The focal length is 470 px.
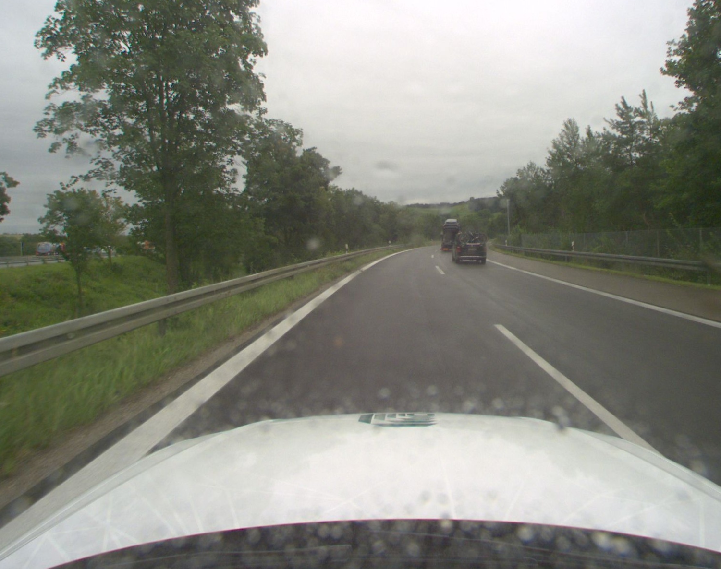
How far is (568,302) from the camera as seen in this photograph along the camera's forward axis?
1116 cm

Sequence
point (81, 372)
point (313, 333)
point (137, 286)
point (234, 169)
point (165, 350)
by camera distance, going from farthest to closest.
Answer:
point (137, 286)
point (234, 169)
point (313, 333)
point (165, 350)
point (81, 372)

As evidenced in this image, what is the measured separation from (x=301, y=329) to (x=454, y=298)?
512 cm

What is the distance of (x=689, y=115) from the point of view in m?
17.8

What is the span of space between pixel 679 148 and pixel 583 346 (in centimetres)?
1793

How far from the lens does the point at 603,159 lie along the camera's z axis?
27.4 meters

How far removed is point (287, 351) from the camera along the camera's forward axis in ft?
22.0

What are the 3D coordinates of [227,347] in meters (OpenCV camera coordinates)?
(-1.87, 0.86, 6.91)

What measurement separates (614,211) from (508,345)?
27.3m

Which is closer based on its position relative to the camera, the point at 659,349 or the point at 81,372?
the point at 81,372

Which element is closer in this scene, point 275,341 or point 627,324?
point 275,341

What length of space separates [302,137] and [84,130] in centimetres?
787

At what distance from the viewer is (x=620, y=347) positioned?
6.46 metres

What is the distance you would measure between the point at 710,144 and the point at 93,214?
39.0 meters

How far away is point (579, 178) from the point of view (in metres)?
33.5

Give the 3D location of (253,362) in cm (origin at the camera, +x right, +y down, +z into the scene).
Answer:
(-131, 95, 608)

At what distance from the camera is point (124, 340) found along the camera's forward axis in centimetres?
639

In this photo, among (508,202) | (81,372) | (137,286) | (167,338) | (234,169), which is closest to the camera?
(81,372)

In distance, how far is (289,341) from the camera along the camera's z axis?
7.27m

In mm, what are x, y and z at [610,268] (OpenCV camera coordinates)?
(12374, -788, 22233)

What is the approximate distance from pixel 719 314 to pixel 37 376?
11.2m

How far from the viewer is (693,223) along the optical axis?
19377mm

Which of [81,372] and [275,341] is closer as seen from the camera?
[81,372]
